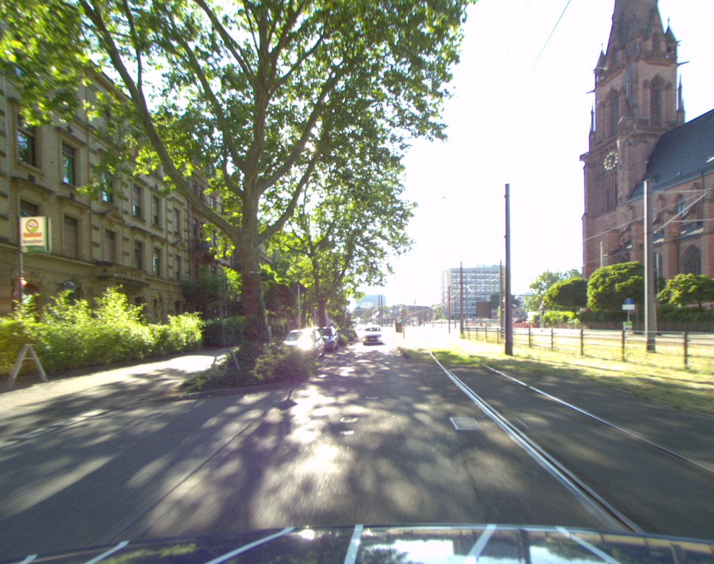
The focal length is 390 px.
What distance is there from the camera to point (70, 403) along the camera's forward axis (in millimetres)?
8209

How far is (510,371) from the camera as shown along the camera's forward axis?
27.8 feet

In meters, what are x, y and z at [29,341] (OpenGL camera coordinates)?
(-9.22, -1.71, -10.96)

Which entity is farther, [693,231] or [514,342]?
[693,231]

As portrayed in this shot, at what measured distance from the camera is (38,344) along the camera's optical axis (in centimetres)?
1121

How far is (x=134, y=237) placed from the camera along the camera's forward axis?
2653cm

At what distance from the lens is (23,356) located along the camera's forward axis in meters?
9.97

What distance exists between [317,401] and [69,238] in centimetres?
1966

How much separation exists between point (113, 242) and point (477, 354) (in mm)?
22875

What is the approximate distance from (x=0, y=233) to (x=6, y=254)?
2.90 feet

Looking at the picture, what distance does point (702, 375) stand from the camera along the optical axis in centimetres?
708

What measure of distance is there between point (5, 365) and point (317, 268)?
70.4 feet

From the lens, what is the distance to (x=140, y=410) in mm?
7450

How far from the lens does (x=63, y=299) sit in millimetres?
20082

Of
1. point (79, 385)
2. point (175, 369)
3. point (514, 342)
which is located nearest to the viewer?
point (79, 385)

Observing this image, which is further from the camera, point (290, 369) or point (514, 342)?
point (514, 342)

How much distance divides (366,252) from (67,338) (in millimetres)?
23460

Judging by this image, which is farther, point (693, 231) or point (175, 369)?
point (693, 231)

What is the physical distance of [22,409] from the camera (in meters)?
7.63

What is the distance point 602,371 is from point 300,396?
21.8ft

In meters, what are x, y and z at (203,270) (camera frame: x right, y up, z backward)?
(-13.02, 0.85, -33.57)

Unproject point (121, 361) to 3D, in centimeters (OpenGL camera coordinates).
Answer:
(-901, -310, -1478)

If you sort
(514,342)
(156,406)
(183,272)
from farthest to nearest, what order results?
(183,272) → (514,342) → (156,406)
